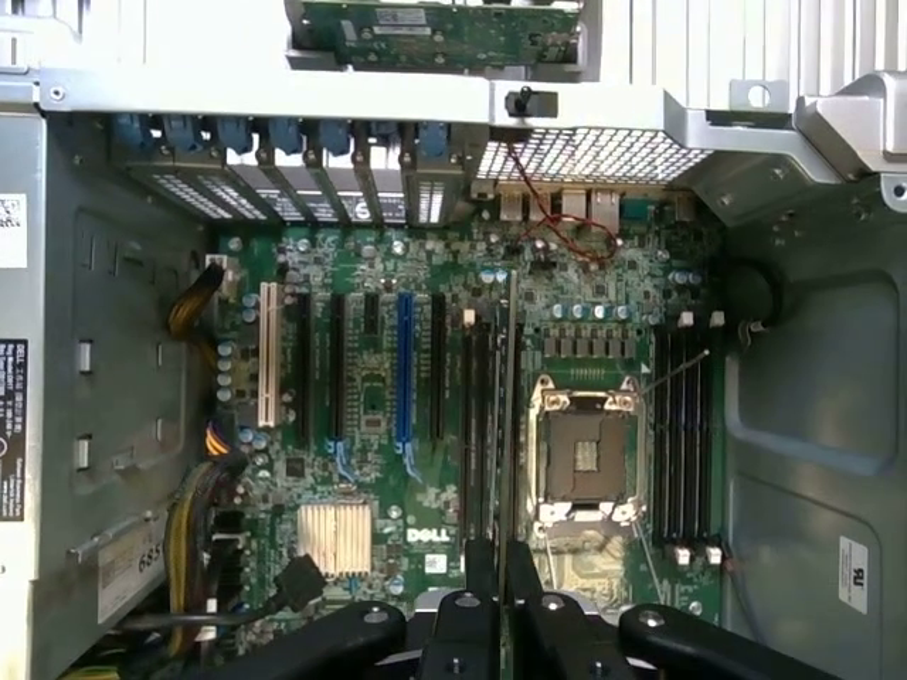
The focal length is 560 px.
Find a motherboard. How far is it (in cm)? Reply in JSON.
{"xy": [370, 404], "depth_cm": 35.0}
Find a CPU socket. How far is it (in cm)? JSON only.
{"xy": [577, 435], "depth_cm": 35.6}
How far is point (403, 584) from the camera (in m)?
0.35
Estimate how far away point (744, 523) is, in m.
0.34
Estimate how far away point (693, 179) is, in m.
0.31
